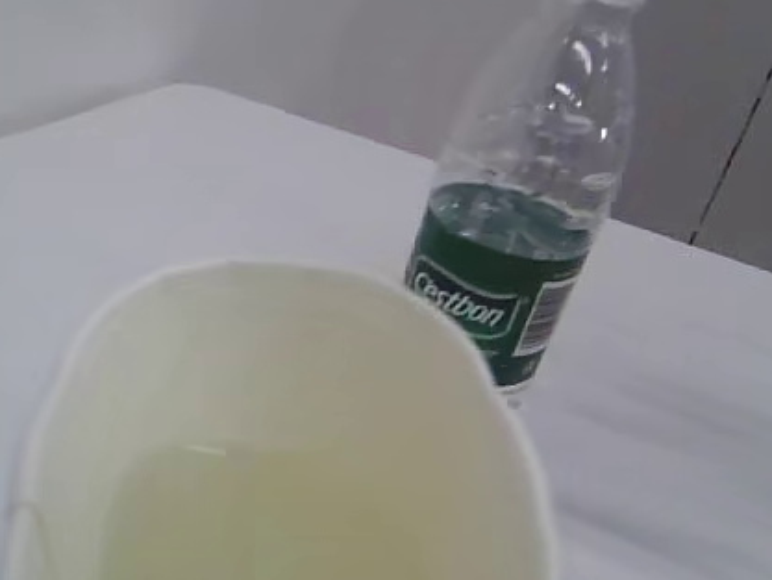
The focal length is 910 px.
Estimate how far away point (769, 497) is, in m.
0.356
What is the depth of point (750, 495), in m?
0.355
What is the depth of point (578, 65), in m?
0.282
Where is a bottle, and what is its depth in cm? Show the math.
Position in the image: (534, 160)
Endpoints: (449, 140), (609, 208)
Size in pixels = √((609 − 449)² + (208 − 140)²) = 174 px
True size ≈ 5.7 cm
Depth = focal length × true size ÷ size in pixels = 910 × 5.7 ÷ 174 = 29.8 cm
